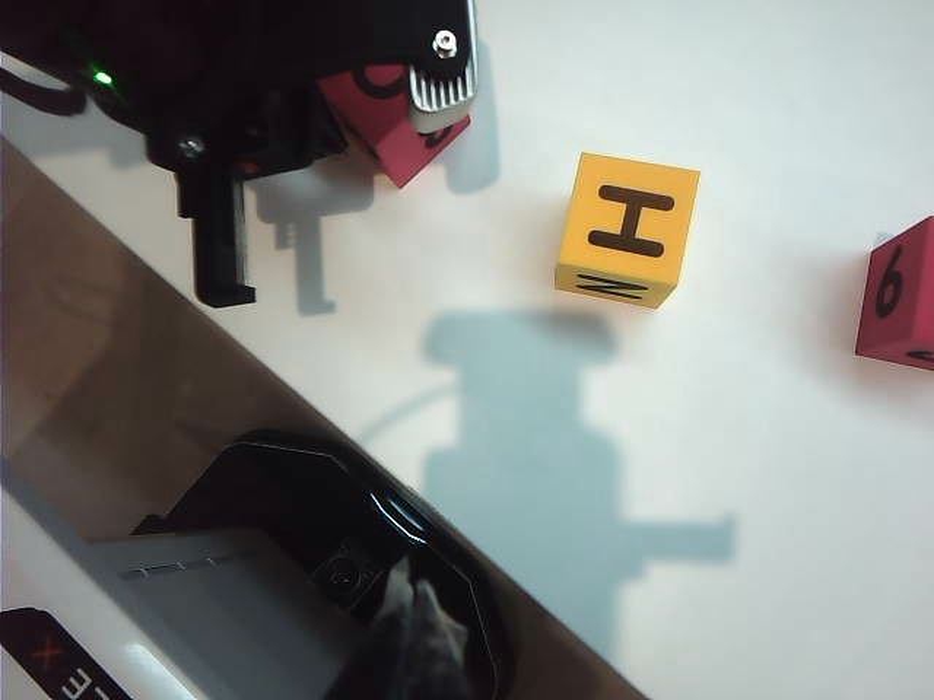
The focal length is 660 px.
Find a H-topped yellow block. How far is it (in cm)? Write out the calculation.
Position in the image: (631, 210)
Endpoints: (612, 298), (639, 162)
Size in pixels = √((639 - 612)² + (298 - 162)²) = 139 px
Actual size ≈ 6.1 cm
Distance from the camera = focal length × actual size / size in pixels = 660 × 6.1 / 139 = 29.0 cm
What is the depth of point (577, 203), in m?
0.275
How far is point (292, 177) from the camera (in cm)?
33.5
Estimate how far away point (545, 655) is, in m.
1.023
